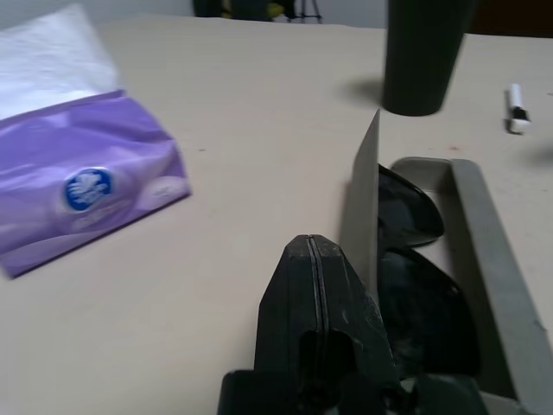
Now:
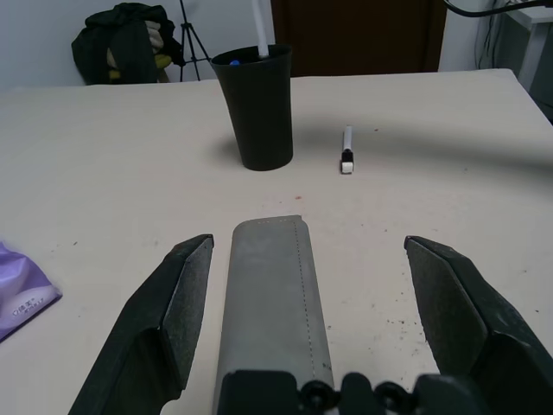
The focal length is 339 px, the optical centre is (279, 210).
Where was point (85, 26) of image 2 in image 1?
out of view
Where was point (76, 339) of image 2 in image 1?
[208, 237]
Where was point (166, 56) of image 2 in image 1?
[279, 6]
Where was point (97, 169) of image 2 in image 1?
[221, 87]
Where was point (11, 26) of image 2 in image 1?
out of view
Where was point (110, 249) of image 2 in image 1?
[239, 160]
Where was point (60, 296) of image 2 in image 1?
[190, 193]
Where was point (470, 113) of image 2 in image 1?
out of view
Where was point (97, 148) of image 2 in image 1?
[220, 70]
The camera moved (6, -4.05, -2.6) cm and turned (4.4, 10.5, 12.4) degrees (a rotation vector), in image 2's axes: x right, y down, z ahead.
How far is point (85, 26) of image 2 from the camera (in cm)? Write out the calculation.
In image 1: out of view, so can't triangulate
Estimated depth: about 154.6 cm
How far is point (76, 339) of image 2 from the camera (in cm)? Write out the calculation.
In image 1: (208, 237)
Lens distortion: small
Without the rotation = (208, 237) rotated by (-4.4, -10.5, -12.4) degrees = (150, 288)
Shift in x = 150 - 76 = 74 px
Pixels from centre = 150 - 279 = -129 px
Depth = (focal length * move right - pixels from centre * move ahead) / shift = (339 * 6 - (-129) * (-2.6)) / 74 = (2034 - 335.4) / 74 = 1698.6 / 74 = 23.0 cm
